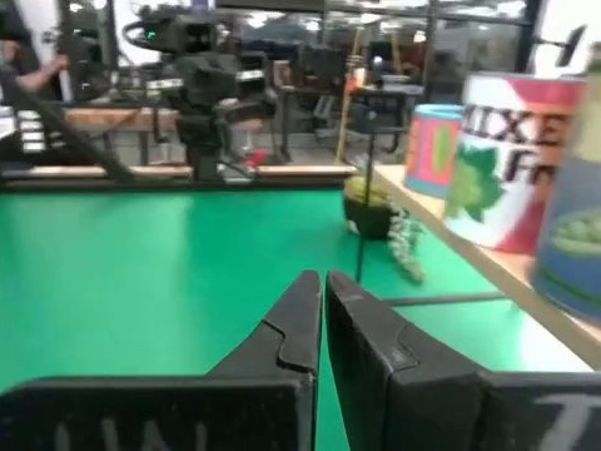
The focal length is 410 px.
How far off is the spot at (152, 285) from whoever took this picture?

43 centimetres

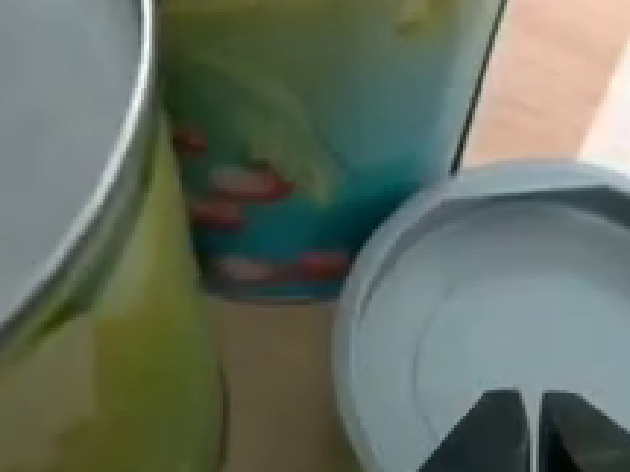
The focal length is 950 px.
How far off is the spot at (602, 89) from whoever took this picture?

19 centimetres

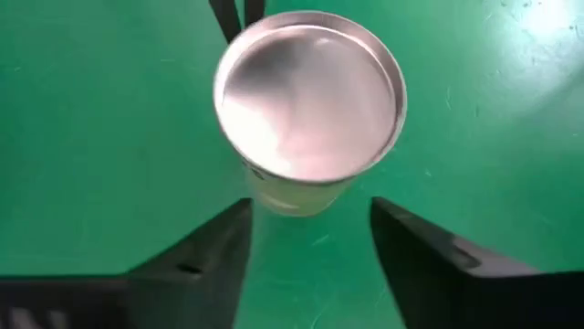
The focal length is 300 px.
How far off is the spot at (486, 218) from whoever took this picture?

19 centimetres

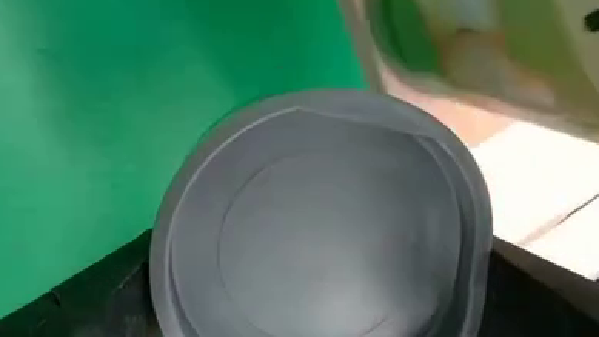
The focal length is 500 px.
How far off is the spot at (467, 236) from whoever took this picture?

10 centimetres

